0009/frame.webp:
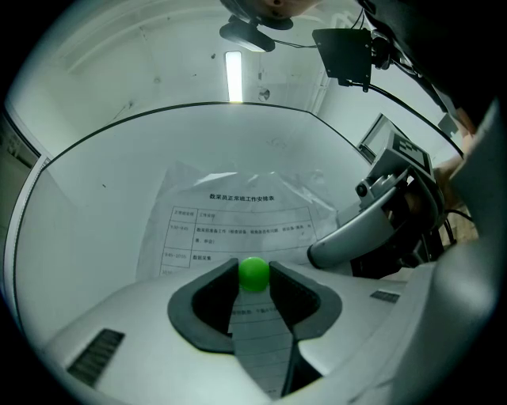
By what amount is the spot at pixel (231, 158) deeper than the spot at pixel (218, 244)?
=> It's 2.6 in deeper.
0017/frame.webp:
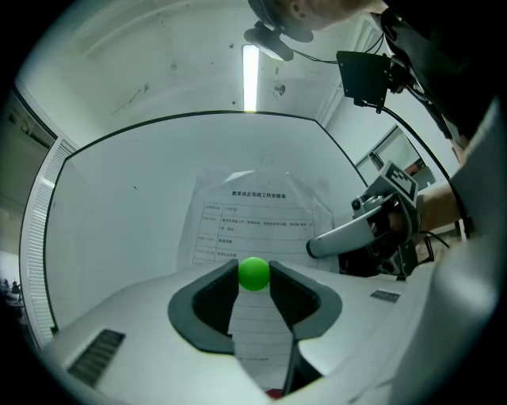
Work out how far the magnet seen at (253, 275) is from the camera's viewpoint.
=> Looks like 4.1 in.
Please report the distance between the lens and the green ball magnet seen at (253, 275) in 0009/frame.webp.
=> Approximately 4.0 in.
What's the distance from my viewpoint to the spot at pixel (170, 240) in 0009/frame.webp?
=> I'd estimate 3.9 in.
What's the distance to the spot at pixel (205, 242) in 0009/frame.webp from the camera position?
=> That's 4.2 in.
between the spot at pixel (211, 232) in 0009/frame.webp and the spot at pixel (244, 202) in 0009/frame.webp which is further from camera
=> Farther: the spot at pixel (244, 202) in 0009/frame.webp
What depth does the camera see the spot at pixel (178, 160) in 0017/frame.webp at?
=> 9.3 in from the camera.
